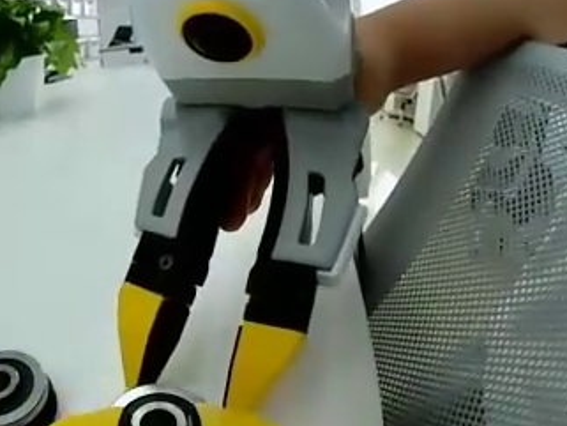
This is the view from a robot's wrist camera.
* **distance camera to point column 331, row 269:** 5.0 in
* **point column 424, row 359 distance from lens:** 7.1 in
* **far object point column 16, row 184 vs point column 393, row 156:** point column 393, row 156
* **larger camera distance point column 373, row 396 or point column 32, row 370:** point column 373, row 396
